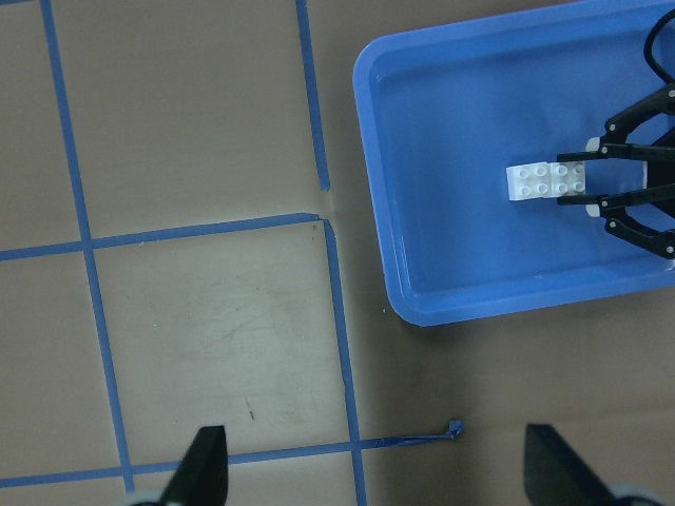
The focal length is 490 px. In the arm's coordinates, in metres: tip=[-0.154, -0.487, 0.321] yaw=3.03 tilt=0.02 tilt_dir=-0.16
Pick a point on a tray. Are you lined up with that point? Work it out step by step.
Tray: pixel (475, 265)
Going straight down, the gripper lands at: (358, 278)
Offset right in the picture ~ 0.115 m
Offset up in the picture ~ 0.012 m
Picture right, in the arm's axes = (cos(yaw), sin(yaw)) = (cos(3.03), sin(3.03)) = (-0.994, 0.111)
Picture up, in the arm's axes = (-sin(yaw), cos(yaw)) = (-0.111, -0.994)
Move = offset right * picture right + offset up * picture up = 0.115 * (-0.994, 0.111) + 0.012 * (-0.111, -0.994) = (-0.116, 0.001) m
Target = tip + move = (-0.154, -0.487) + (-0.116, 0.001) = (-0.270, -0.486) m
Distance to move = sqrt((-0.116)**2 + 0.001**2) = 0.116 m
Lined up (within 0.02 m)? 0.116 >= 0.02, so no
